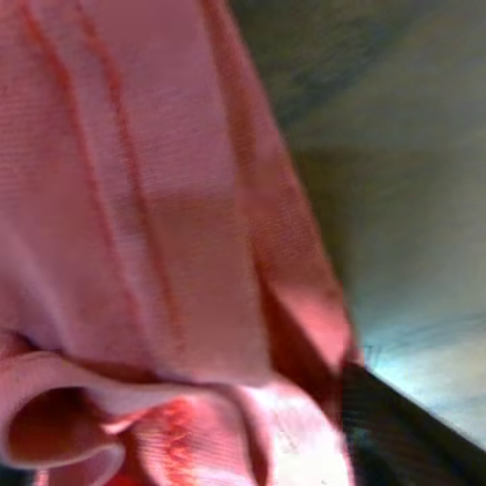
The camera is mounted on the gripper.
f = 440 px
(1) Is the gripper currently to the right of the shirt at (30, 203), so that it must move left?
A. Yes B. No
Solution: A
